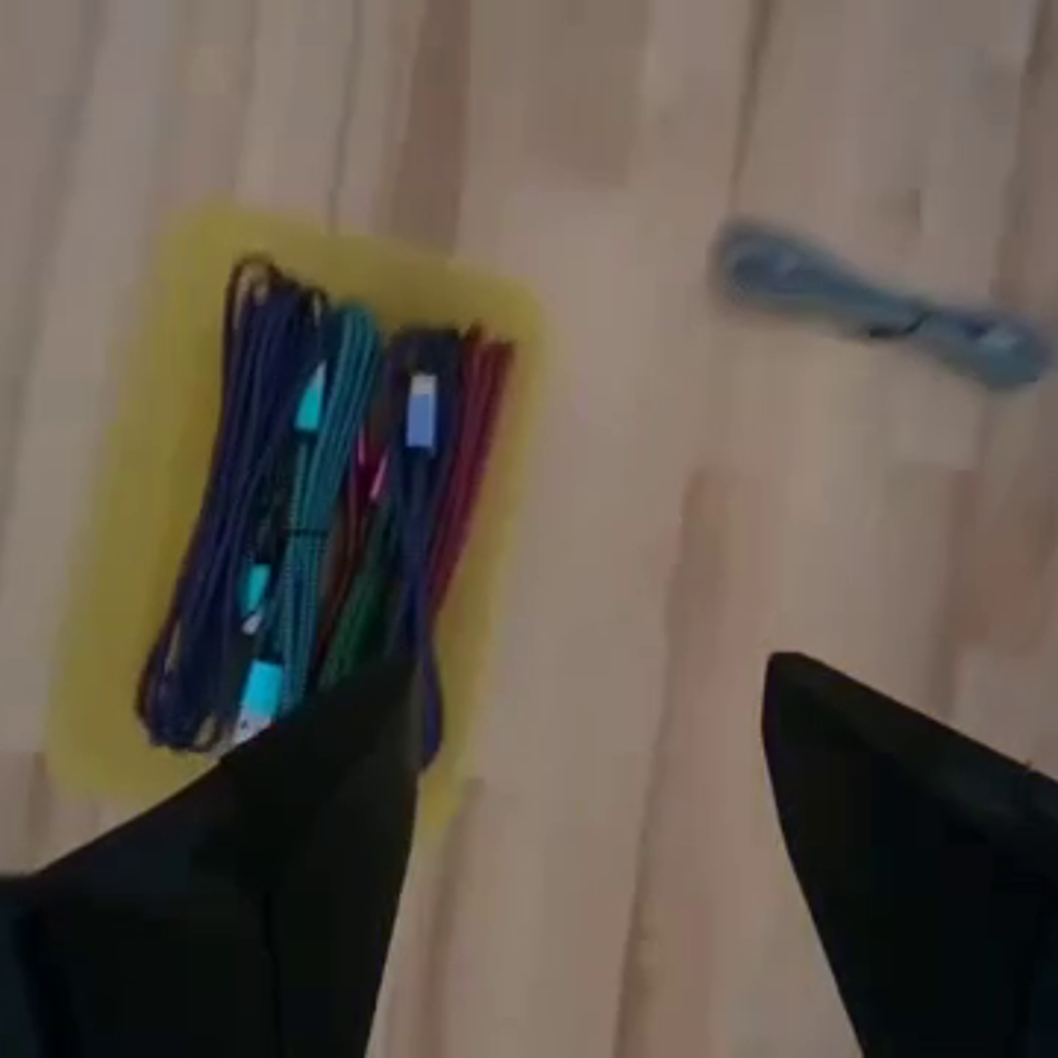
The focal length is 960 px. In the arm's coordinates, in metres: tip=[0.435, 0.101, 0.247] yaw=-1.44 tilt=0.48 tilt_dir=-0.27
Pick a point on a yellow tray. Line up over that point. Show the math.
Yellow tray: at (409, 283)
Where the gripper would land: (417, 650)
Offset right in the picture: about -0.005 m
Offset up in the picture: about 0.138 m
Picture right, in the arm's axes = (cos(yaw), sin(yaw)) = (cos(-1.44), sin(-1.44)) = (0.130, -0.991)
Picture up, in the arm's axes = (-sin(yaw), cos(yaw)) = (0.991, 0.130)
Move = offset right * picture right + offset up * picture up = -0.005 * (0.130, -0.991) + 0.138 * (0.991, 0.130) = (0.136, 0.023) m
Target = tip + move = (0.435, 0.101) + (0.136, 0.023) = (0.571, 0.124) m
Length of the move = sqrt(0.136^2 + 0.023^2) = 0.138 m
Already lined up (within 0.02 m)? 0.138 >= 0.02, so no
